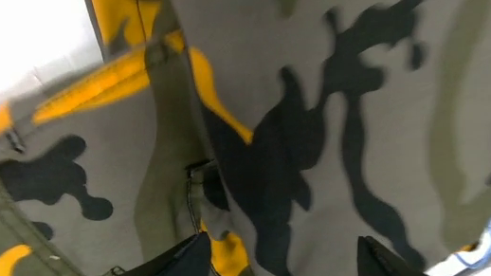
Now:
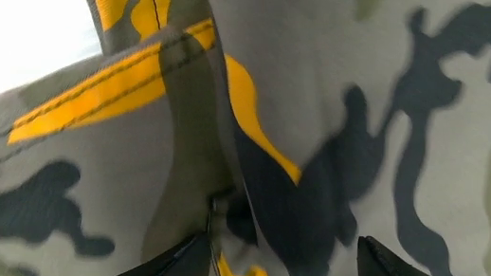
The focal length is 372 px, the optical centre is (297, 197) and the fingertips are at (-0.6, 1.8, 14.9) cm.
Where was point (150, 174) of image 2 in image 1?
[139, 146]
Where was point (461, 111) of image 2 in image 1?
[389, 94]
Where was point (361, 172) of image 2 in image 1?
[305, 139]
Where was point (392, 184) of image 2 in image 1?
[340, 158]
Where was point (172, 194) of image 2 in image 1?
[157, 165]
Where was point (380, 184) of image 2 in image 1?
[328, 157]
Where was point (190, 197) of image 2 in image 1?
[172, 167]
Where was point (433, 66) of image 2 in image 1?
[355, 58]
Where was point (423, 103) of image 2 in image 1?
[352, 87]
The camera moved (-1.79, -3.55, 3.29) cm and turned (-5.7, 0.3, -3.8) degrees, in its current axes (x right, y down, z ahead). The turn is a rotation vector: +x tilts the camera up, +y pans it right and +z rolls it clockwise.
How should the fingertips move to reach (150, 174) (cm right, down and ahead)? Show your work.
Same point in image 1: (139, 146)
Lens distortion: small
Without the rotation = (139, 146) rotated by (5.7, -0.3, 3.8) degrees = (139, 97)
Shift in y = 97 - 174 = -77 px
Pixels from centre = 97 - 197 = -100 px
Depth = (focal length × move down - pixels from centre × move ahead) / shift = (372 × (-3.55) - (-100) × 3.29) / (-77) = (-1320.6 - (-329)) / (-77) = -991.6 / (-77) = 12.9 cm
Right of the camera = (x - centre x) × depth / focal length = (150 - 297) × 12.9 / 372 = -5.1 cm
Down from the camera = (y - centre y) × depth / focal length = (174 - 197) × 12.9 / 372 = -0.8 cm
From the fingertips = (right, down, depth) - fingertips = (-5.1, -0.8, 12.9) - (-0.6, 1.8, 14.9) = (-4.5, -2.6, -2.0) cm
Between the fingers? no
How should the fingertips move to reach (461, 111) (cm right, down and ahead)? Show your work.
Same point in image 1: (389, 94)
Lens distortion: small
Without the rotation = (389, 94) rotated by (5.7, -0.3, 3.8) degrees = (398, 60)
Shift in x = 398 - 461 = -63 px
Pixels from centre = 398 - 297 = 101 px
Depth = (focal length × move right - pixels from centre × move ahead) / shift = (372 × (-1.79) - 101 × 3.29) / (-63) = (-665.88 - 332.29) / (-63) = -998.17 / (-63) = 15.8 cm
Right of the camera = (x - centre x) × depth / focal length = (461 - 297) × 15.8 / 372 = 7.0 cm
Down from the camera = (y - centre y) × depth / focal length = (111 - 197) × 15.8 / 372 = -3.7 cm
From the fingertips = (right, down, depth) - fingertips = (7.0, -3.7, 15.8) - (-0.6, 1.8, 14.9) = (7.6, -5.5, 0.9) cm
Between the fingers? no
